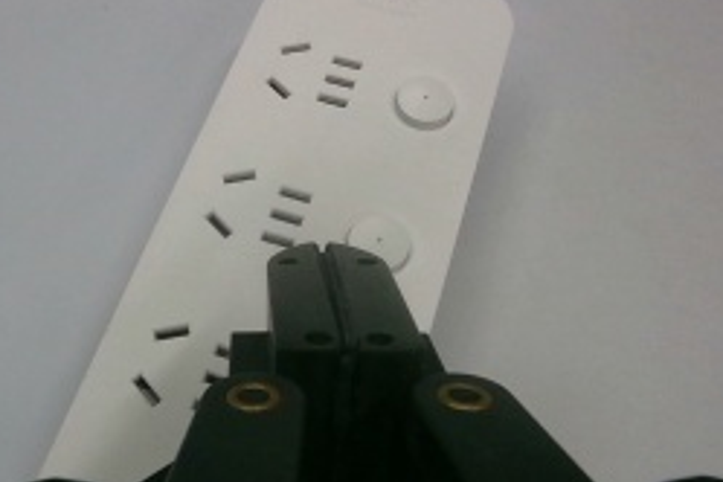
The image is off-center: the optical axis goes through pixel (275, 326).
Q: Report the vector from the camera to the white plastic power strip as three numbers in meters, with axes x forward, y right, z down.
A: (0.155, 0.015, -0.044)
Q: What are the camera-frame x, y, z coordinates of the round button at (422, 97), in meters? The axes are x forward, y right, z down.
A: (0.158, 0.037, -0.058)
